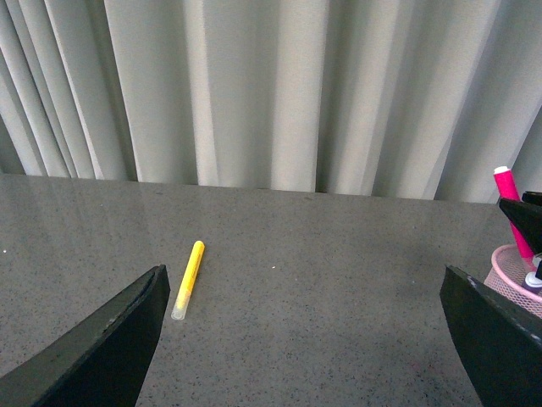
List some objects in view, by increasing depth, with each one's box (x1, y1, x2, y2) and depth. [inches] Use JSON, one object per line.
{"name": "pink mesh basket", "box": [484, 245, 542, 318], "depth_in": 14.9}
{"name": "yellow marker", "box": [171, 241, 205, 320], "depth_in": 15.6}
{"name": "white curtain", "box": [0, 0, 542, 202], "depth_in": 23.0}

